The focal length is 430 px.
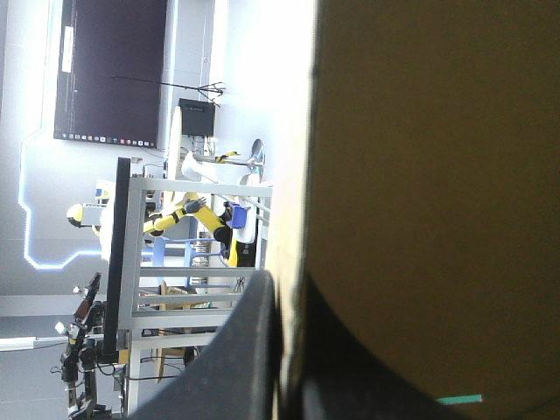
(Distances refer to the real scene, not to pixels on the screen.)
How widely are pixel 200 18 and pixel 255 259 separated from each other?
13.505ft

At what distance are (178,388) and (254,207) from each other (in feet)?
8.087

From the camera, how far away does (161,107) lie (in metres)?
5.862

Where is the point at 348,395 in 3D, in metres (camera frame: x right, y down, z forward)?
(0.010, 0.030, 0.063)

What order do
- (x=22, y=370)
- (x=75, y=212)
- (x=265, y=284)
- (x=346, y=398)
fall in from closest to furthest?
(x=346, y=398)
(x=265, y=284)
(x=75, y=212)
(x=22, y=370)

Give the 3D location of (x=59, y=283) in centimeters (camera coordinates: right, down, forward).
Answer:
(-281.8, 124.2, 567.9)

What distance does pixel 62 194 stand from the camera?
5618mm

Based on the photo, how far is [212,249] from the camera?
538.5 centimetres

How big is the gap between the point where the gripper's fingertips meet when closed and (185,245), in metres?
5.362

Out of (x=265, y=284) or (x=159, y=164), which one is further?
(x=159, y=164)

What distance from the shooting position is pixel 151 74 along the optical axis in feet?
19.074

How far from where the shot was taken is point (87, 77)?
18.273ft

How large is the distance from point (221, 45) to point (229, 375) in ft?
20.767

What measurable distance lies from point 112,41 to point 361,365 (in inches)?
247.68

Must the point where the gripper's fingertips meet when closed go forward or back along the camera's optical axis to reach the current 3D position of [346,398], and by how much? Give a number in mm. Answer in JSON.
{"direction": "back", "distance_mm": 58}

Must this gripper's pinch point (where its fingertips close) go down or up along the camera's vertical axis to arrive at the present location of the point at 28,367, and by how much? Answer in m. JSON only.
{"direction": "down", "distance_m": 1.813}

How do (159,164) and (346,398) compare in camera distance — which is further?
(159,164)

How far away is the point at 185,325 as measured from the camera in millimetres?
1909

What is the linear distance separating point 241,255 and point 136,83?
338.2cm

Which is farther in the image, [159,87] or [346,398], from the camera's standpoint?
[159,87]

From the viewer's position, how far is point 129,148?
18.992 ft

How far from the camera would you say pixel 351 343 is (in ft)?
0.262

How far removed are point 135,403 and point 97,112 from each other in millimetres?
4466

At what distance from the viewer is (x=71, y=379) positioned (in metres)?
1.884

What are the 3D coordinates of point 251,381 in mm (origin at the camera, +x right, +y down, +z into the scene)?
(-4, 30, 68)

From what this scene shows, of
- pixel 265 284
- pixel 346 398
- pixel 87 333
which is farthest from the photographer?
pixel 87 333

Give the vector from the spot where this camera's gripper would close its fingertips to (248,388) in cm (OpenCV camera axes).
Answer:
(-0.6, -0.1, -5.4)
